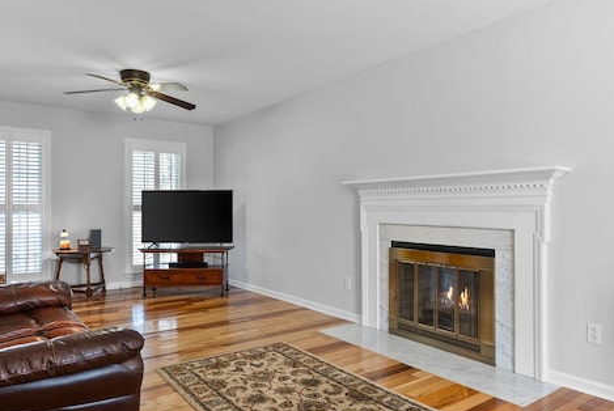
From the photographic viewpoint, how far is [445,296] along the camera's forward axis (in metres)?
3.82

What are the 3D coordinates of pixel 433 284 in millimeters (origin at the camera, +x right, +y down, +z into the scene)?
(1097, 690, 3917)

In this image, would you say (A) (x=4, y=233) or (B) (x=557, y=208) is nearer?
(B) (x=557, y=208)

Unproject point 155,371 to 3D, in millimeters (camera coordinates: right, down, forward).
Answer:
(-1115, 1214, 3175)

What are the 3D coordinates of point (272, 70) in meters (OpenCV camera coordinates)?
(-0.35, -1.36, 4.47)

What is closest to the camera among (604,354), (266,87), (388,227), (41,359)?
(41,359)

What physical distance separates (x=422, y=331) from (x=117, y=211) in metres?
4.59

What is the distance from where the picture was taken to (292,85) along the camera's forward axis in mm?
5051

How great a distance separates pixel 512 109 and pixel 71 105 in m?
5.25

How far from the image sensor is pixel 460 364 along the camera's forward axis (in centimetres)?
342

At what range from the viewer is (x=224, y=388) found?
286 centimetres

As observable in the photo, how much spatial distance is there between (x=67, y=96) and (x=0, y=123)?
102 centimetres

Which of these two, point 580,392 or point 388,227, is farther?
point 388,227

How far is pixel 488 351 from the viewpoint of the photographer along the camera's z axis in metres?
3.45

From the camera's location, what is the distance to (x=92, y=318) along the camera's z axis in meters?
4.58

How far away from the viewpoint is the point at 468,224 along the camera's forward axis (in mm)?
3590

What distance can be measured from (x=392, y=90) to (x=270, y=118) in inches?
83.4

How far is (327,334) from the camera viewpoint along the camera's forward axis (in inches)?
163

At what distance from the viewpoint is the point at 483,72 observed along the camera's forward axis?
3562mm

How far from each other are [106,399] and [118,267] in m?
5.03

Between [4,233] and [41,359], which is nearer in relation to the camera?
[41,359]

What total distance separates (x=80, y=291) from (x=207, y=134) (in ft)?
10.1

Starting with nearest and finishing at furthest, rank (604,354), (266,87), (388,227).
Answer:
(604,354) < (388,227) < (266,87)
